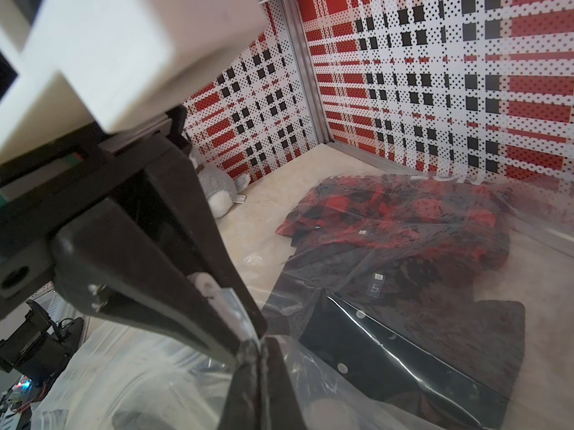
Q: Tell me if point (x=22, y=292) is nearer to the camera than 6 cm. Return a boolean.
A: False
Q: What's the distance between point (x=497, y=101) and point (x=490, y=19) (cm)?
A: 10.6 cm
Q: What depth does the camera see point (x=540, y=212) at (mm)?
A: 458 mm
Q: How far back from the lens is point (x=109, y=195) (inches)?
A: 3.9 in
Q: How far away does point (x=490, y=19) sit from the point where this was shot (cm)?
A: 38.3 cm
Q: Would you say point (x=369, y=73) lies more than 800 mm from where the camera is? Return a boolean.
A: False
